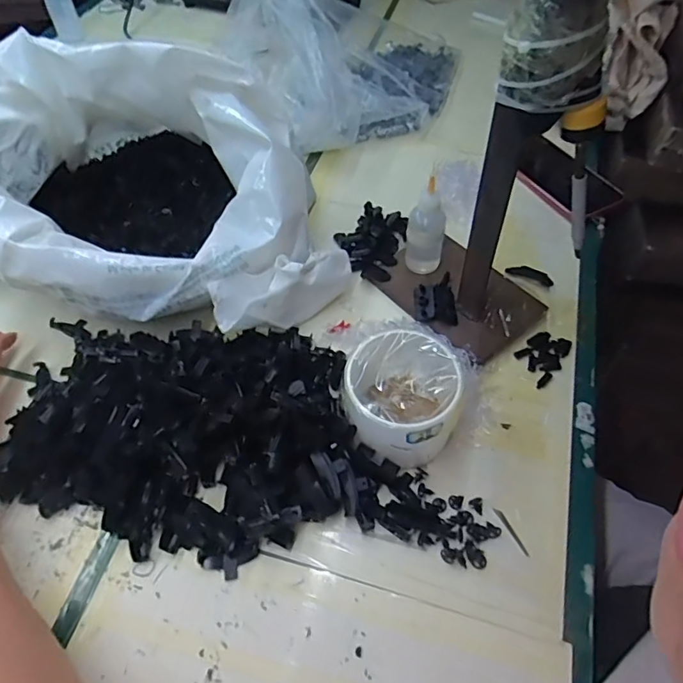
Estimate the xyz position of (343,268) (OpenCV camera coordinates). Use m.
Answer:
(0.002, -0.071, 0.494)

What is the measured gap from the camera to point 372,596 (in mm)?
354

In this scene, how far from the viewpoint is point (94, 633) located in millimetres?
345

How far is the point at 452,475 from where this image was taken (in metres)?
0.400

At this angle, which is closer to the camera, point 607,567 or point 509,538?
point 509,538

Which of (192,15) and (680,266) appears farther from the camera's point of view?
(192,15)

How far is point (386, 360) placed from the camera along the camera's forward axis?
0.386 m

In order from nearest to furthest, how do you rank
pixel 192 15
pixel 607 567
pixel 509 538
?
pixel 509 538, pixel 607 567, pixel 192 15

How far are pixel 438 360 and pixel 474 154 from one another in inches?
15.28

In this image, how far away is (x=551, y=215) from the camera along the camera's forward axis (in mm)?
577

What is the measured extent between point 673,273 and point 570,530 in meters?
0.407

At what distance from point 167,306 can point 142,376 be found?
0.072 metres

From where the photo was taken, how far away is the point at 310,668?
329 mm

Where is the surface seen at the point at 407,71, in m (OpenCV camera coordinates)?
(0.092, -0.374, 0.705)

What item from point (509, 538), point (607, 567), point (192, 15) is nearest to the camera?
point (509, 538)

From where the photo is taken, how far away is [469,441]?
41.6 cm

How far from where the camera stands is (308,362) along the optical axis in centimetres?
45.3

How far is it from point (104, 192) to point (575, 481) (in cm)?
55.2

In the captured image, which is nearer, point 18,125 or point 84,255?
point 84,255

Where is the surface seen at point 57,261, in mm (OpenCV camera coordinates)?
(-222, -62, 398)

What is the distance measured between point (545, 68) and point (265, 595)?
1.238ft

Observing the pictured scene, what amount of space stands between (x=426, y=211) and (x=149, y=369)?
0.902 feet

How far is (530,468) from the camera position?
1.328 feet
